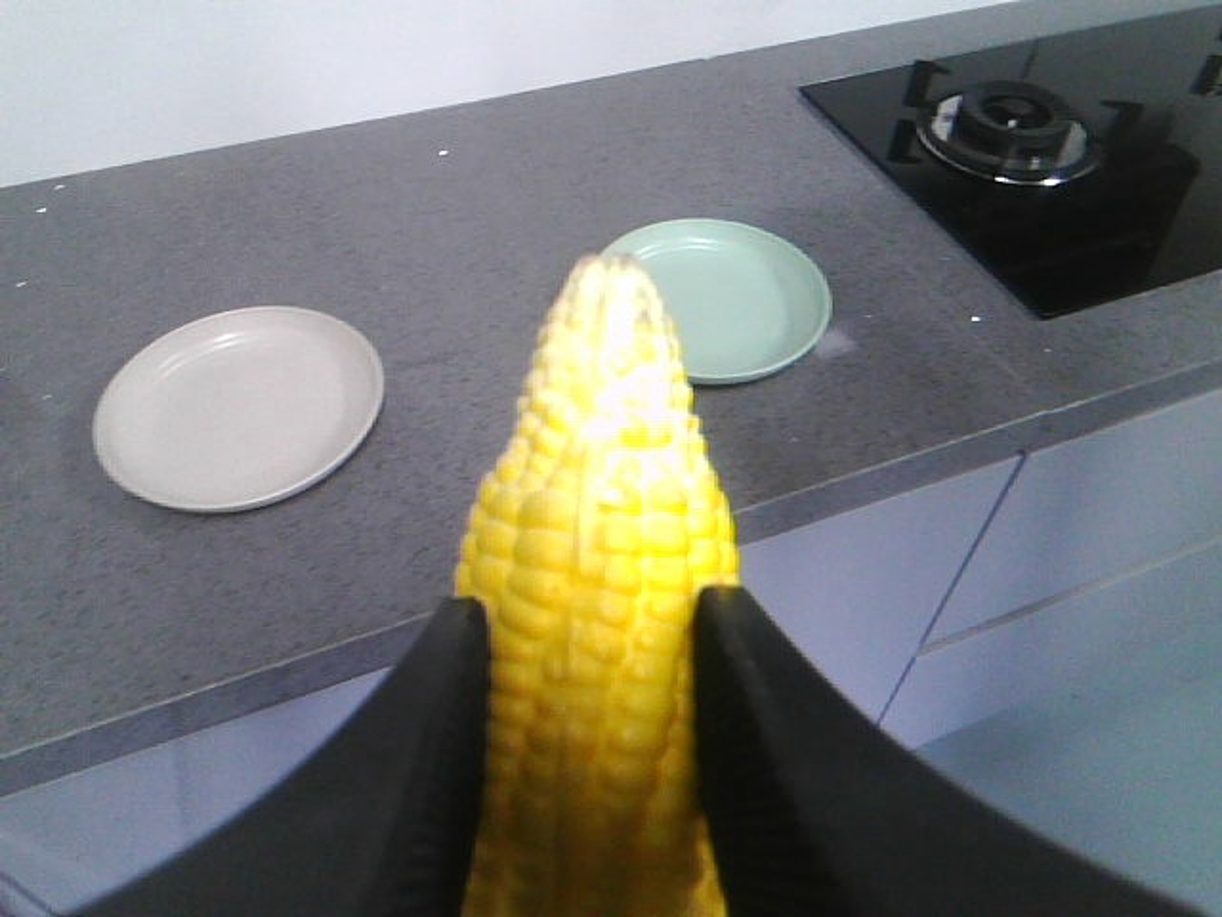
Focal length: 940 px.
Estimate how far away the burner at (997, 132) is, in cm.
89.0
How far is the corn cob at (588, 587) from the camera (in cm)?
11.9
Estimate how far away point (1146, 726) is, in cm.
146.7
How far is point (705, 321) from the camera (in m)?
0.770
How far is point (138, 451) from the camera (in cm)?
65.6
